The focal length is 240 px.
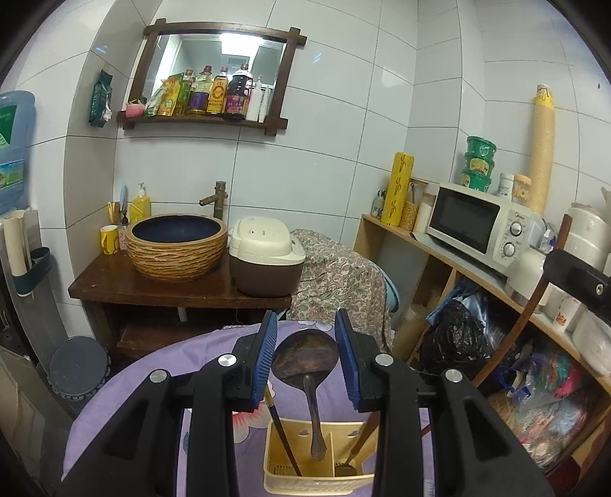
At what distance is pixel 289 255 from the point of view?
66.7 cm

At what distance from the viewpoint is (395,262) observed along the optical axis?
4.100 ft

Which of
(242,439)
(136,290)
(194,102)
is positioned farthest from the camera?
(194,102)

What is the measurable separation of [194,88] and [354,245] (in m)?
1.14

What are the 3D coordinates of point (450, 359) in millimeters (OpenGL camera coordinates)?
(466, -334, -601)

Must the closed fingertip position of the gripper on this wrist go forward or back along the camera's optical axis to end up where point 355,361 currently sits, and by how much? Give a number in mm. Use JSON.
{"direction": "back", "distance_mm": 51}

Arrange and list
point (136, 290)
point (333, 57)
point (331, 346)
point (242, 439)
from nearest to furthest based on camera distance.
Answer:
point (331, 346)
point (242, 439)
point (136, 290)
point (333, 57)

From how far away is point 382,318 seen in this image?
0.92 m

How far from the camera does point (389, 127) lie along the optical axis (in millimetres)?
1085

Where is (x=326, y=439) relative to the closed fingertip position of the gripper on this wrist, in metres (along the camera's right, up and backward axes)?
(0.024, -0.179, -0.081)

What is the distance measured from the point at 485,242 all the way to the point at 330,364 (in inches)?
32.56

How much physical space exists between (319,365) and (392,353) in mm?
1193

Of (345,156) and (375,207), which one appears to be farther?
(375,207)

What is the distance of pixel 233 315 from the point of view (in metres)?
0.95

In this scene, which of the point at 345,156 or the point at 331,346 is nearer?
the point at 331,346

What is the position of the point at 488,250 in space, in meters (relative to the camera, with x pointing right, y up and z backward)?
(0.633, 0.020, -0.632)

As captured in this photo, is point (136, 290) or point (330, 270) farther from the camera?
point (330, 270)

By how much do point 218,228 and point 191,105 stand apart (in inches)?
20.50

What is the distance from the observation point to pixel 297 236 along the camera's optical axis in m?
1.03

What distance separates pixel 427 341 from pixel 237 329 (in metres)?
0.65

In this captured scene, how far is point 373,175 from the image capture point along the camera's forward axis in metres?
1.17

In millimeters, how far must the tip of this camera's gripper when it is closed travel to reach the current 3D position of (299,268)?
568

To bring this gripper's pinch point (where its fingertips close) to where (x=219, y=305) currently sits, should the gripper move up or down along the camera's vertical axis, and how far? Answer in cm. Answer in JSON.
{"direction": "down", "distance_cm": 11.2}

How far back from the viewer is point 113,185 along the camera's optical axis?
0.76 metres

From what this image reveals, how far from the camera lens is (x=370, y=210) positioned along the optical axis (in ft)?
4.12

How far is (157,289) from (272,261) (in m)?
0.37

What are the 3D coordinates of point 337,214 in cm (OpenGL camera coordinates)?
(16.3, 22.1, -120.1)
